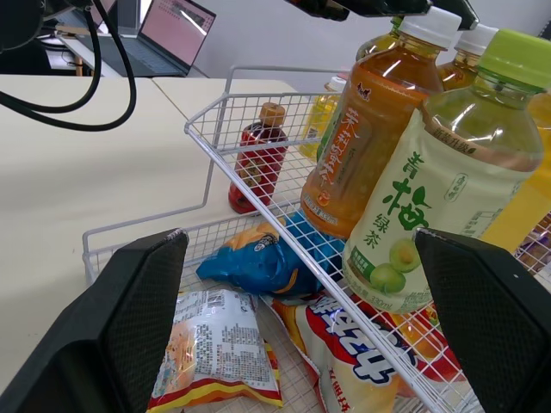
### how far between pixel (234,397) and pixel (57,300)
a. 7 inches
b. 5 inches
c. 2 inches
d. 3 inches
a. 7 inches

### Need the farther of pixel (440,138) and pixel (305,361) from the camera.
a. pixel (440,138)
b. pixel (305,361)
b. pixel (305,361)

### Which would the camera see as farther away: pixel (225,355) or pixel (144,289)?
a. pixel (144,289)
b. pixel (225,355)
b. pixel (225,355)

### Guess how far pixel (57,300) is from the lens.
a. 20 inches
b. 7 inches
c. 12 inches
c. 12 inches

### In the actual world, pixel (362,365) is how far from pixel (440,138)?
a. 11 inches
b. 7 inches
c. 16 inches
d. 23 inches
b. 7 inches

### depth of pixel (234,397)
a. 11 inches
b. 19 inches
a. 11 inches

